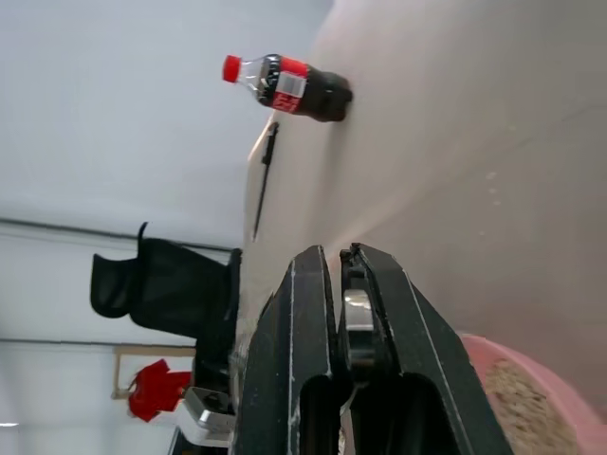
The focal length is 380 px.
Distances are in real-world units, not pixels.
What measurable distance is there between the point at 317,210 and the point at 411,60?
221mm

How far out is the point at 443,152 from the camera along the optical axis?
0.287 metres

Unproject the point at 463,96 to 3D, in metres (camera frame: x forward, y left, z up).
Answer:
(0.275, -0.121, 0.097)

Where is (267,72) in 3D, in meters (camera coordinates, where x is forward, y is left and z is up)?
(0.421, 0.036, 0.175)

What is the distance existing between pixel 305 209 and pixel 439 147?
27.0cm

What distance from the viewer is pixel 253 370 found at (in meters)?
0.061

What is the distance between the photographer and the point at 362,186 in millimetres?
399

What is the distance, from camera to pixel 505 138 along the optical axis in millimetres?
236

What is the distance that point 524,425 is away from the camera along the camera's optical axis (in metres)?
0.192

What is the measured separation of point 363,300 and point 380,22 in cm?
42.4

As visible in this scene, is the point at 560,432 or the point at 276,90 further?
the point at 276,90

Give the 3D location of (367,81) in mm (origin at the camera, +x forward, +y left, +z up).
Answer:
(420, -76, 165)

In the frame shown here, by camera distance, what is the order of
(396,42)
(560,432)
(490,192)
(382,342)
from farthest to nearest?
(396,42) > (490,192) > (560,432) > (382,342)

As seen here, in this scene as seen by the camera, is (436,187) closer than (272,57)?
Yes

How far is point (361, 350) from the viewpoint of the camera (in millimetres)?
61

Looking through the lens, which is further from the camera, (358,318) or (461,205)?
(461,205)

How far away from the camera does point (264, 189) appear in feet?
2.517

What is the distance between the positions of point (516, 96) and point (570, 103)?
0.037 metres

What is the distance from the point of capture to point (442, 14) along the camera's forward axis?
1.016 ft

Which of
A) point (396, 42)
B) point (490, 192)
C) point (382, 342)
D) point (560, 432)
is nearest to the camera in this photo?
point (382, 342)

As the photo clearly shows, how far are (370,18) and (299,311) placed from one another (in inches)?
17.92

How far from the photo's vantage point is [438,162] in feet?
0.952

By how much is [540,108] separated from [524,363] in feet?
0.473
